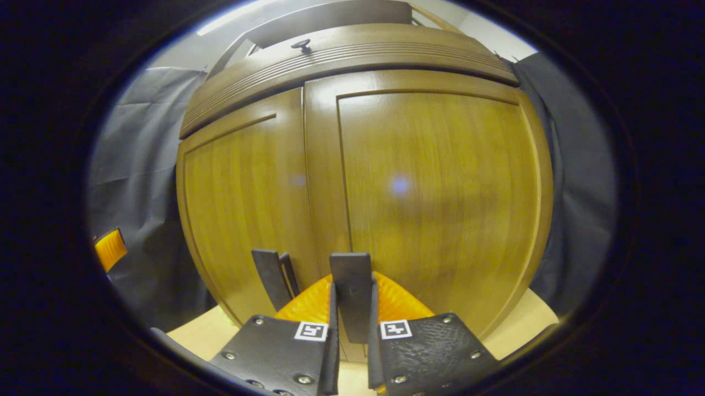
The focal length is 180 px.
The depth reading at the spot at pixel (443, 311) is 16.2 cm.
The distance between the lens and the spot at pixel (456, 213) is 14.6 cm.
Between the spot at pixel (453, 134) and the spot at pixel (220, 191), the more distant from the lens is the spot at pixel (220, 191).
